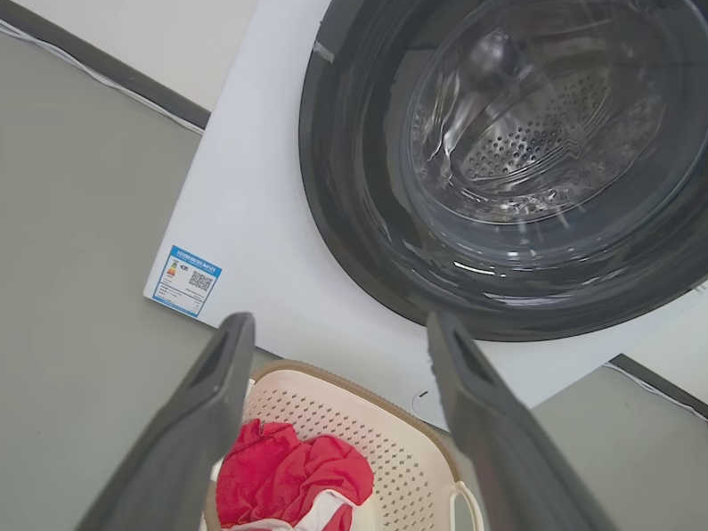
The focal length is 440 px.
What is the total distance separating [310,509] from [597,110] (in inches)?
19.61

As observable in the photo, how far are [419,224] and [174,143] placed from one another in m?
0.663

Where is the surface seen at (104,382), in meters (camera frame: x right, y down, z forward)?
(-0.306, 0.144, 0.525)

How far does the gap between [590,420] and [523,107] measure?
2.935 feet

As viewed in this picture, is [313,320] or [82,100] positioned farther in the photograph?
[82,100]

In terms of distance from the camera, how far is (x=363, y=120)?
1.334 ft

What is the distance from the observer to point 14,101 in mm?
763

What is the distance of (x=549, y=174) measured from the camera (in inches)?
18.72

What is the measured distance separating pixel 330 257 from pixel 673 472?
1117mm

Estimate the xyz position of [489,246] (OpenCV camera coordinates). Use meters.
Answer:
(0.161, -0.023, 0.520)

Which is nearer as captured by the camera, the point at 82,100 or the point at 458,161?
the point at 458,161

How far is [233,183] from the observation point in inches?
18.79

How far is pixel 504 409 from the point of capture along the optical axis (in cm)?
7.2

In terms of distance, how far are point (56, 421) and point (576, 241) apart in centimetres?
62.4

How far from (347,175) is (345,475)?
1.127 ft

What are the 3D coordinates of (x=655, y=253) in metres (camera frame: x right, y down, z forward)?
(0.333, -0.013, 0.479)

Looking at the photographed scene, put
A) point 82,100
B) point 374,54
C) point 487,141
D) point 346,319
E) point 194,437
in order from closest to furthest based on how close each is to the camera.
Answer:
1. point 194,437
2. point 374,54
3. point 487,141
4. point 346,319
5. point 82,100

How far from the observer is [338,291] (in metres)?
0.565

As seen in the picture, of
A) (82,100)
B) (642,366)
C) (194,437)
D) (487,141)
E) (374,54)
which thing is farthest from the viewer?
(642,366)

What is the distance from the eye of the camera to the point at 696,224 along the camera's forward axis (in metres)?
0.453

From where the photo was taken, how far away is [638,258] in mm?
487

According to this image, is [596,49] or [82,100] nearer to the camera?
[596,49]

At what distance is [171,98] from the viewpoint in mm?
1001
